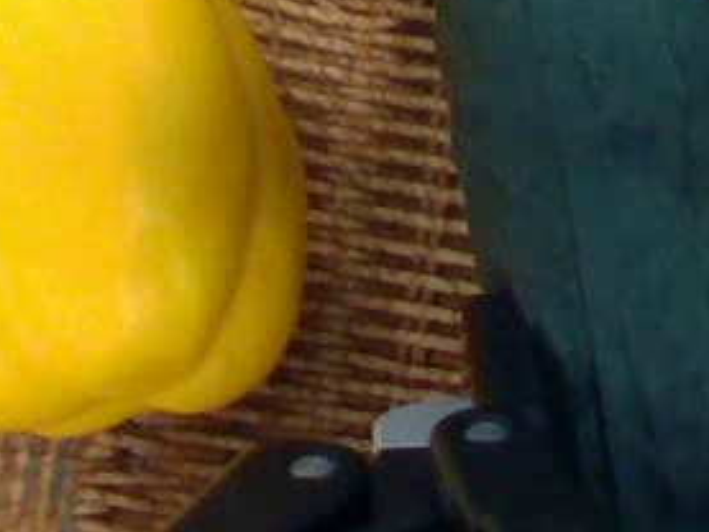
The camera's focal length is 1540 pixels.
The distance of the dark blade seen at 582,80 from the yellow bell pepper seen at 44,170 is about 0.083 meters.
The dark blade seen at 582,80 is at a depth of 0.174 meters.
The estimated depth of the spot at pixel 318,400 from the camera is 0.275 meters.
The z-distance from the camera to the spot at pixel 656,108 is 0.173 meters.
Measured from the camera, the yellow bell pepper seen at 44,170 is 0.219 meters away.
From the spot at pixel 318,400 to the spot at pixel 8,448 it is 0.058 meters.
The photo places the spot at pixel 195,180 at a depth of 0.224 meters.
